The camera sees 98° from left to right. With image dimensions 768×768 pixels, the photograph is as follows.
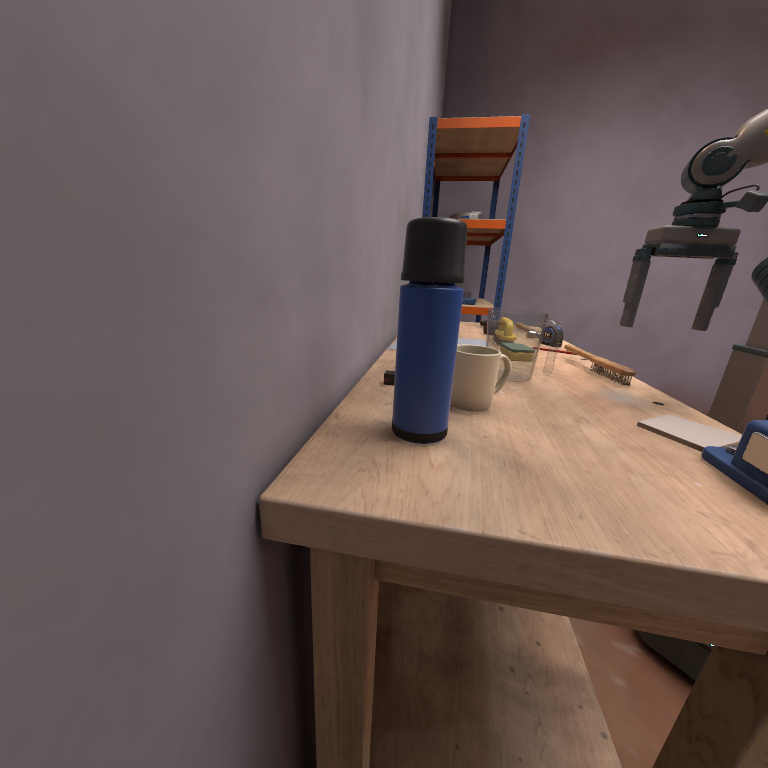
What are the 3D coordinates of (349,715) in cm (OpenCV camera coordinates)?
(-4.6, 44.1, 44.1)

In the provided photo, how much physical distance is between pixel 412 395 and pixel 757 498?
14.77 inches

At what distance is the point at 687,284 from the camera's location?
8.813ft

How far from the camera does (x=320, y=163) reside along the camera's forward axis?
1.259 feet

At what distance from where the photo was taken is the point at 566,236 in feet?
8.72

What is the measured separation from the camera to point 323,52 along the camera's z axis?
1.189 feet

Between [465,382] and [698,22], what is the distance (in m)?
3.53

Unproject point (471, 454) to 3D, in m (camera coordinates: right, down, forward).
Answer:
(0.107, 0.086, 0.406)

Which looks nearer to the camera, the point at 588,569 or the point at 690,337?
the point at 588,569

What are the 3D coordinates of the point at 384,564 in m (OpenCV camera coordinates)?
(0.001, 0.209, 0.383)

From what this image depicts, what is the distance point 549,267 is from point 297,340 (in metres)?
2.93

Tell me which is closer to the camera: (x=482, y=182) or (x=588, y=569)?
(x=588, y=569)

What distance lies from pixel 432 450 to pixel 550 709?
712mm

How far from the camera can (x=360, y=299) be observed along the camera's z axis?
2.058ft

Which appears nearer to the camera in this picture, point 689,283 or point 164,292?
point 164,292

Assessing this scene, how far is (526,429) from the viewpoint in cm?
48.2

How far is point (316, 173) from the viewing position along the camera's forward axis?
0.38 m

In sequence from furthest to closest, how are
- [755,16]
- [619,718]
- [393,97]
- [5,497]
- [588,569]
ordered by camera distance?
[755,16] > [619,718] > [393,97] > [588,569] > [5,497]

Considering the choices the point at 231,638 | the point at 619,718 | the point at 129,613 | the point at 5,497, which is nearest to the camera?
the point at 5,497

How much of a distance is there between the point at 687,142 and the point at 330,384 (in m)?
3.45

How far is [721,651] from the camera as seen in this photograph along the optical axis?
37.8cm

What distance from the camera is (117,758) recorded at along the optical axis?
0.19 metres

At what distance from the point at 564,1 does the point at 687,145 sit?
1.31 metres
